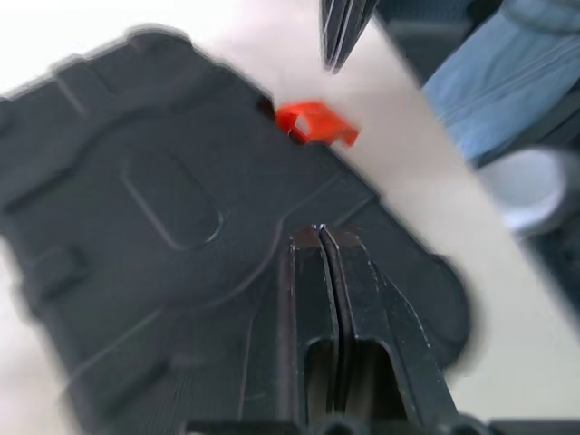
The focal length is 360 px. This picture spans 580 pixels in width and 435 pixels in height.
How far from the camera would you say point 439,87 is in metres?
0.67

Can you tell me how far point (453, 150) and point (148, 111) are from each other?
0.18 metres

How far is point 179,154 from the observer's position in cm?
14.1

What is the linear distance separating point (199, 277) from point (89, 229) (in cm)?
4.7

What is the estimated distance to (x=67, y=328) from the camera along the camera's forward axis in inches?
4.25

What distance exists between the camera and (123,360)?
4.01 inches

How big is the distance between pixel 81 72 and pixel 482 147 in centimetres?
70.2

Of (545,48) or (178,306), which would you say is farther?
(545,48)

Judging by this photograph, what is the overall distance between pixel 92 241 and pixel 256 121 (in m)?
0.08

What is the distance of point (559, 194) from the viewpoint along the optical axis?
0.32 m

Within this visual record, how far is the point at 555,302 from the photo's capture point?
0.578ft

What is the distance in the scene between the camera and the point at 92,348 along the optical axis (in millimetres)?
105

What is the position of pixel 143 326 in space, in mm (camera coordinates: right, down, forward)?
(-43, 32, 107)

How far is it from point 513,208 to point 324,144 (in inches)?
11.05

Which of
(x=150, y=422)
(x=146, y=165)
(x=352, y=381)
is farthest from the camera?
(x=146, y=165)

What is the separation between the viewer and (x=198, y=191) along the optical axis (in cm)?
13.2

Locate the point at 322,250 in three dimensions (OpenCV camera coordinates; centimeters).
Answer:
(0.7, 0.7, 7.7)

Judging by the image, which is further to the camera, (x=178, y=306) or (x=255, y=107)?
(x=255, y=107)

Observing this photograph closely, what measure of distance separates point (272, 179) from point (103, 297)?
0.07 metres

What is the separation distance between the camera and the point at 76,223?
12.8 centimetres

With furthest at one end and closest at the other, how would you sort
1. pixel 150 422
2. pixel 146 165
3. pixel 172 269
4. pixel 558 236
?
pixel 558 236
pixel 146 165
pixel 172 269
pixel 150 422

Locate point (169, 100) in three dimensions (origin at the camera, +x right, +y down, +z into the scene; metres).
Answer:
(-0.052, -0.053, 0.157)

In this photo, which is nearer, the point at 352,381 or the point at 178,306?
the point at 352,381
